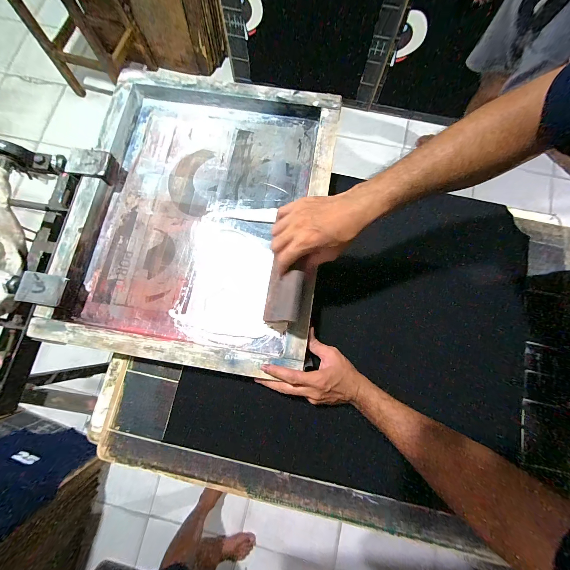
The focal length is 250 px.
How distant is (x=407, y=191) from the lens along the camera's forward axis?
30.3 centimetres

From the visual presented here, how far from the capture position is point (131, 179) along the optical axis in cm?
51.5

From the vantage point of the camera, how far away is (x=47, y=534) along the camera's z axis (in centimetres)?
94.4

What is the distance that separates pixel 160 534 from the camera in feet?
3.48

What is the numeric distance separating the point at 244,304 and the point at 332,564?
1342 mm

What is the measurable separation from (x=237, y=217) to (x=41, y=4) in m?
1.58

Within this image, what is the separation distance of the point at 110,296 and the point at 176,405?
23.6cm

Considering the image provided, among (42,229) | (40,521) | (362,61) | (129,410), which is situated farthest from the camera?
(362,61)

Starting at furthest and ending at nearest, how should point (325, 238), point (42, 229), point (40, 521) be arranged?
point (40, 521), point (42, 229), point (325, 238)

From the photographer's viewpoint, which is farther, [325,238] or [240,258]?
[240,258]

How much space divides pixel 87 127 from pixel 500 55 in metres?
2.06

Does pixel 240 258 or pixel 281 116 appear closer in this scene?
pixel 240 258

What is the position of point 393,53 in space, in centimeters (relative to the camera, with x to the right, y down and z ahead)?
(50.1, -106.6, 114.5)

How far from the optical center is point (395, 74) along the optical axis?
4.052ft

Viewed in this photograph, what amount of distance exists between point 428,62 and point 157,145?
4.496 feet

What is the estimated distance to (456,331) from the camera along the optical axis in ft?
1.71

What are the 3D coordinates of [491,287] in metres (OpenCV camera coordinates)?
(0.419, 0.006, 0.505)

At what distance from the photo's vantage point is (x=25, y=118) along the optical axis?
146.8 centimetres

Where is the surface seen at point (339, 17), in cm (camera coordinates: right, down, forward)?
(23.6, -115.4, 107.4)

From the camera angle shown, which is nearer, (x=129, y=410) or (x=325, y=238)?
(x=325, y=238)

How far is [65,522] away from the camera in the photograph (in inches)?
38.82

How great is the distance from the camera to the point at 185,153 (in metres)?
0.53

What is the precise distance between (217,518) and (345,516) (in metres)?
1.01
